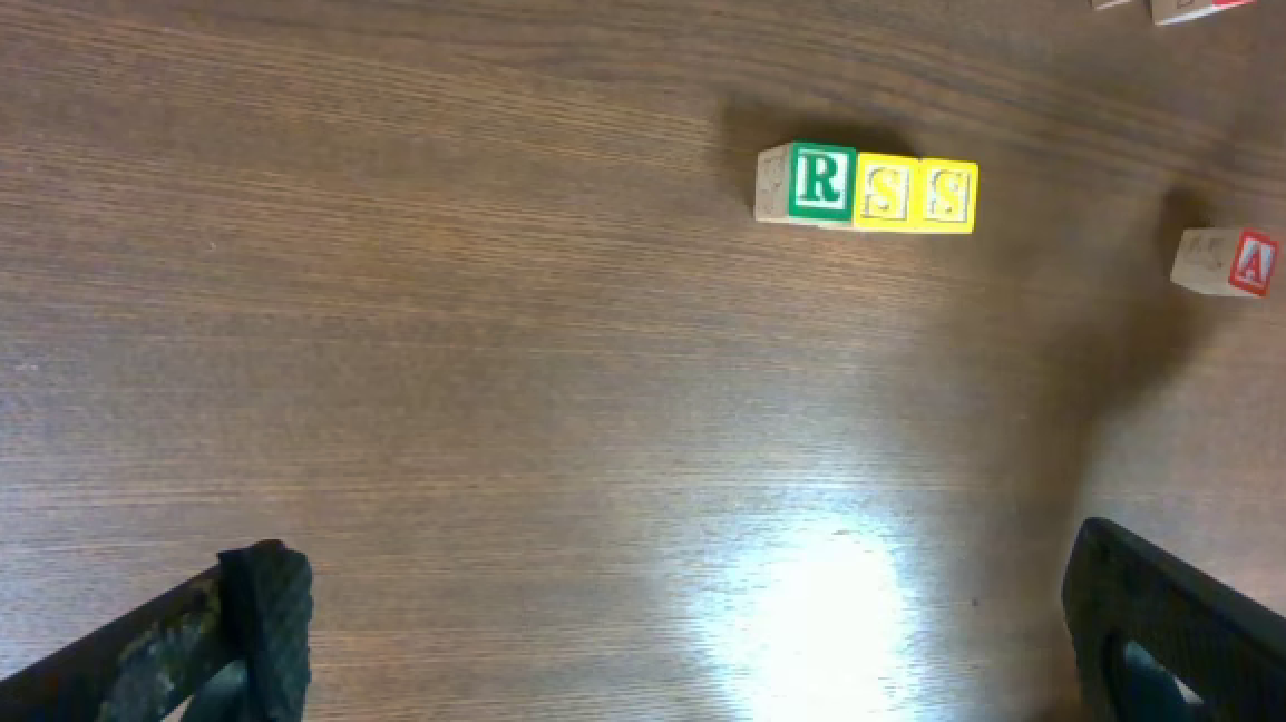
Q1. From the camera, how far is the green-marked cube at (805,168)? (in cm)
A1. 28.8 centimetres

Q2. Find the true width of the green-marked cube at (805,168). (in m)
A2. 0.039 metres

